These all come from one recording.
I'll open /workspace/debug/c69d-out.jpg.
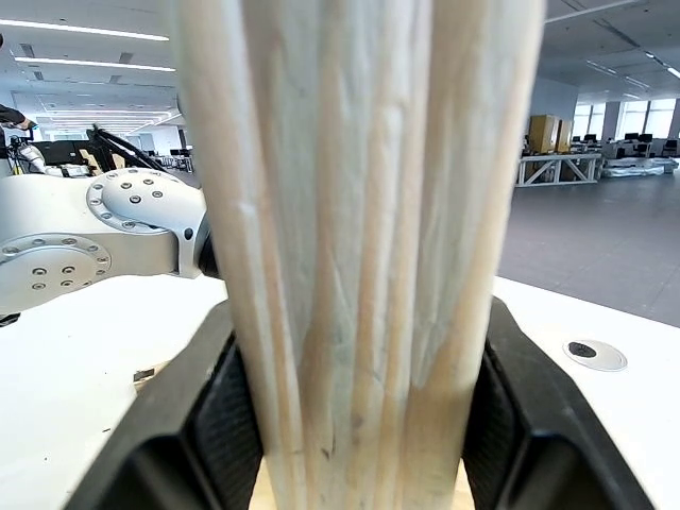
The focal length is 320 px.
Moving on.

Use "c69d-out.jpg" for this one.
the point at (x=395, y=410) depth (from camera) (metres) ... 0.06
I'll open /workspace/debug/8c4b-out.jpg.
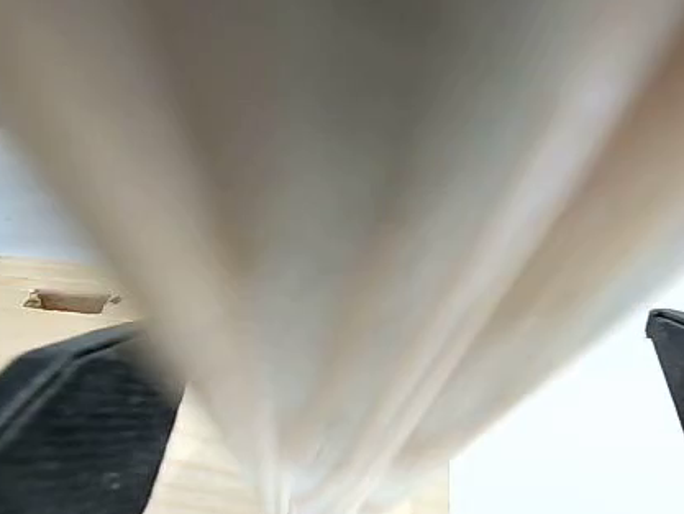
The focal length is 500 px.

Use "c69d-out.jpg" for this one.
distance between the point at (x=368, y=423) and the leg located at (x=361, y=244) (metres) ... 0.04
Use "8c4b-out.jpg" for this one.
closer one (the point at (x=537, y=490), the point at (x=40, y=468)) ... point at (x=40, y=468)
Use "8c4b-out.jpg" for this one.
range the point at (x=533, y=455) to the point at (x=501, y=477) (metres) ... 0.02
